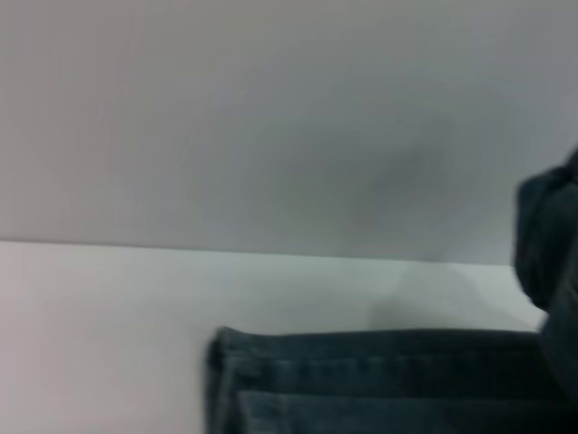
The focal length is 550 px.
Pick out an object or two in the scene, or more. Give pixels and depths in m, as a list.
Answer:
- hem (362, 381): 0.280 m

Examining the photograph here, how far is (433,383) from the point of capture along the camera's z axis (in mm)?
288

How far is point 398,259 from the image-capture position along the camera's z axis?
1.261 ft

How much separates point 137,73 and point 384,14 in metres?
0.122

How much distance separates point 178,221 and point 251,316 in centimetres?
7.0

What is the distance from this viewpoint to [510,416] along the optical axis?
0.283 meters

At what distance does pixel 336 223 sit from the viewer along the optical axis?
35.0 centimetres

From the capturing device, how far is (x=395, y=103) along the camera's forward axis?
305 millimetres

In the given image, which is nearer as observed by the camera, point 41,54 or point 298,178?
point 41,54

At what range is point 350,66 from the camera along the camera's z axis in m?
0.286

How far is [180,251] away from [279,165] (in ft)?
0.265

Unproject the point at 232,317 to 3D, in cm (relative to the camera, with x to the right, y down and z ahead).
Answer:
(-3.1, 5.5, 30.1)

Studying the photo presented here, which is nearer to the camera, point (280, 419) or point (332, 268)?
point (280, 419)

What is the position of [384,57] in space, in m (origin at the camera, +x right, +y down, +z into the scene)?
(0.049, -0.082, 0.287)

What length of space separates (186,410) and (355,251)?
0.537 feet

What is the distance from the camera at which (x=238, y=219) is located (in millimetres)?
328

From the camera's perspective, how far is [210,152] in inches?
11.70
